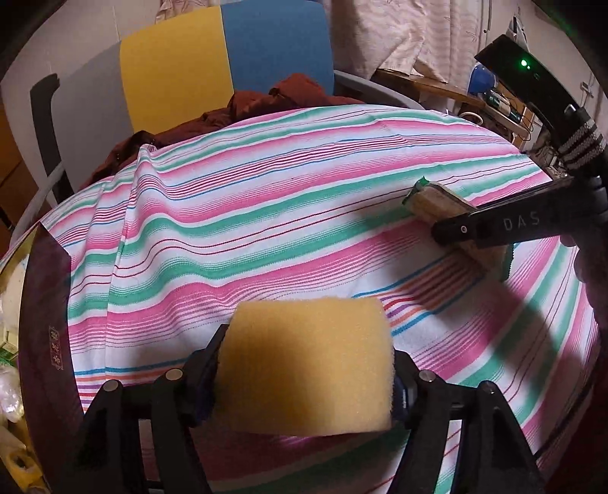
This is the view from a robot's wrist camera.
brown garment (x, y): (266, 103)
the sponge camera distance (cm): 7.9
